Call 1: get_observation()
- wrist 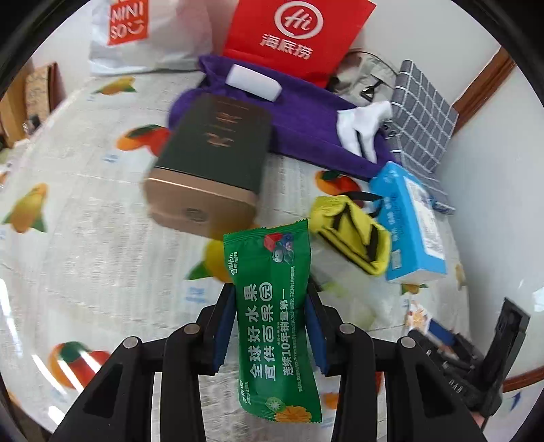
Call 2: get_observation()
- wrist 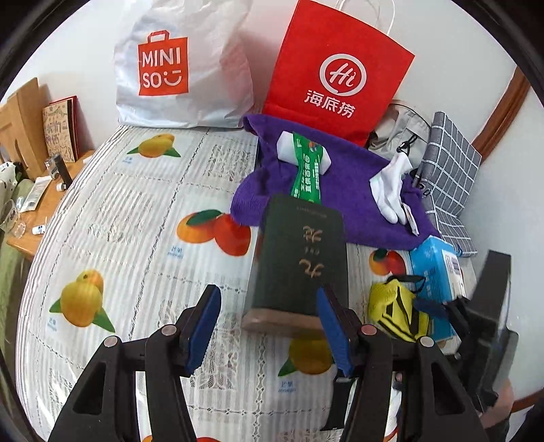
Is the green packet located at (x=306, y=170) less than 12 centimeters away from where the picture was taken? no
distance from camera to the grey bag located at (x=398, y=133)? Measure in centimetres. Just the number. 36.2
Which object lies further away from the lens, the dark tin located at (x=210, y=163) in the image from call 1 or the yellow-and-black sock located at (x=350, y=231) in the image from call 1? yellow-and-black sock
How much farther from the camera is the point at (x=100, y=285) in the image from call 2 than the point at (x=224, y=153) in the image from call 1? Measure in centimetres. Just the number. 2.1
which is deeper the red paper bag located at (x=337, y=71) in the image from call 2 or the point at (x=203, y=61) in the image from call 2 red paper bag located at (x=337, y=71) in the image from call 2
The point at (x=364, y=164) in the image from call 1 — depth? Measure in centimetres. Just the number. 25.9
